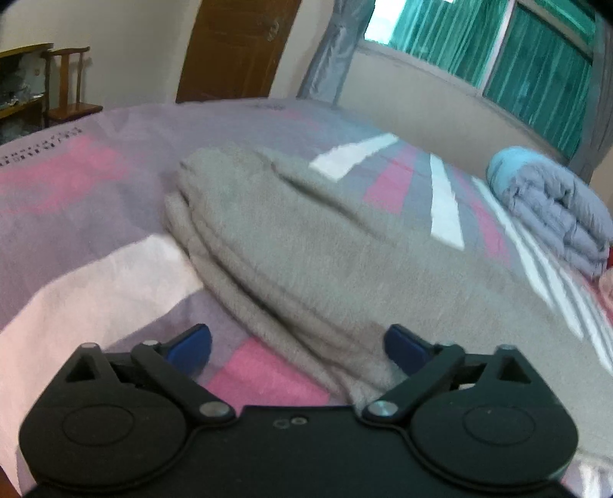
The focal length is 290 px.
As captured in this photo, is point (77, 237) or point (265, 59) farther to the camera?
point (265, 59)

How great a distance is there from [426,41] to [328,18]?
595 mm

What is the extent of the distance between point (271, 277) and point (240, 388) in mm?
63

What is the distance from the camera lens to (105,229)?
6.52 inches

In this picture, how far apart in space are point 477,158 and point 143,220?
5.484 feet

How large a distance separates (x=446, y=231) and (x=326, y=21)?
5.042 feet

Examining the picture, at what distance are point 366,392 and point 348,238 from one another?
0.365 feet

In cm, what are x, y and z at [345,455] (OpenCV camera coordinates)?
(0.9, 3.9, 4.5)

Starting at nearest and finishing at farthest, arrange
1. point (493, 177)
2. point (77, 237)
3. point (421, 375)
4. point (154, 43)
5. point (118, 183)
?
point (421, 375)
point (77, 237)
point (118, 183)
point (493, 177)
point (154, 43)

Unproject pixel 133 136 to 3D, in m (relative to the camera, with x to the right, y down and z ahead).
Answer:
(-0.208, -0.149, 0.286)

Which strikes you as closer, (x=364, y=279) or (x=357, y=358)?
(x=357, y=358)

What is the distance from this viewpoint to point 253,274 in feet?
0.509

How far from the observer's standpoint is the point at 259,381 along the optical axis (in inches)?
4.96

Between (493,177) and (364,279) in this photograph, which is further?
(493,177)

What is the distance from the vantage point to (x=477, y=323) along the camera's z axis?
7.39 inches

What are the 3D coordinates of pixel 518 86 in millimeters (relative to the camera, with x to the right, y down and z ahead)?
(1259, -991, 1061)

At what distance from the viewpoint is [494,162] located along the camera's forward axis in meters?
0.913

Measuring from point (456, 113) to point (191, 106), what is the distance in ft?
4.661

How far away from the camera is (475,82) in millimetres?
1229

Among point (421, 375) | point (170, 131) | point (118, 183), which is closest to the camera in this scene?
point (421, 375)

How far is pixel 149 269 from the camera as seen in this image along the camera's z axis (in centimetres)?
15.6

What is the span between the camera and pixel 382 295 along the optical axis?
0.182 meters

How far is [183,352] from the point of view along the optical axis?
3.93 inches
